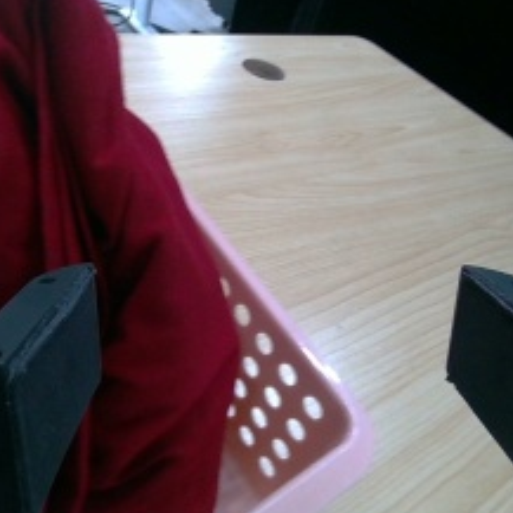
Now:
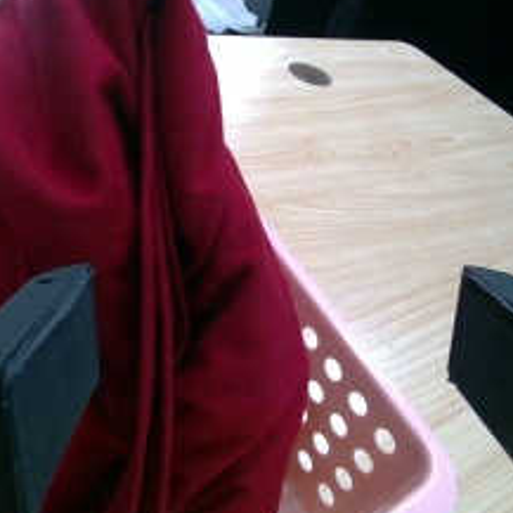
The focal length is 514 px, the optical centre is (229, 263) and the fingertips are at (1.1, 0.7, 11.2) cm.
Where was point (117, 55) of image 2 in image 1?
[6, 35]
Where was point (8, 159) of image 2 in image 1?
out of view
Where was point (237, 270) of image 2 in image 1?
[148, 241]
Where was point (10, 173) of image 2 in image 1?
out of view
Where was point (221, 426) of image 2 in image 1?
[145, 397]
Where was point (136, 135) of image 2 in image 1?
[34, 112]
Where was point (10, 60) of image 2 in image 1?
out of view
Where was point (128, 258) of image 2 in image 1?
[31, 231]
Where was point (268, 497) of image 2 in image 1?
[203, 468]
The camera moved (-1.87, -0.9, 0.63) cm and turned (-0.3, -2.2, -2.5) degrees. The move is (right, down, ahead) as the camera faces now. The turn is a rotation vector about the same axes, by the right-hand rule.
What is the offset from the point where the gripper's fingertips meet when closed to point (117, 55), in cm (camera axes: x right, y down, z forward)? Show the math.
In image 1: (6, 35)
Lens distortion: small
With the camera's turn undone = (6, 35) rotated by (0.3, 2.2, 2.5) degrees = (39, 26)
Shift in x = 39 - 117 = -78 px
Pixels from centre = 39 - 229 = -190 px
Depth = (focal length * move right - pixels from centre * move ahead) / shift = (514 * (-1.87) - (-190) * 0.63) / (-78) = (-961.18 - (-119.7)) / (-78) = -841.48 / (-78) = 10.8 cm
Right of the camera = (x - centre x) * depth / focal length = (117 - 229) * 10.8 / 514 = -2.4 cm
Down from the camera = (y - centre y) * depth / focal length = (55 - 263) * 10.8 / 514 = -4.4 cm
From the fingertips = (right, down, depth) - fingertips = (-2.4, -4.4, 10.8) - (1.1, 0.7, 11.2) = (-3.5, -5.1, -0.4) cm
Is that point where the fingertips would close? no
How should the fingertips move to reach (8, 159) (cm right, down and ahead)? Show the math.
In image 1: out of view, so can't triangulate
Depth ≈ 10.4 cm
Right of the camera = (x - centre x) * depth / focal length = (8 - 229) * 10.4 / 514 = -4.5 cm
Down from the camera = (y - centre y) * depth / focal length = (159 - 263) * 10.4 / 514 = -2.1 cm
From the fingertips = (right, down, depth) - fingertips = (-4.5, -2.1, 10.4) - (1.1, 0.7, 11.2) = (-5.6, -2.8, -0.8) cm
Is that point where the fingertips would close? no
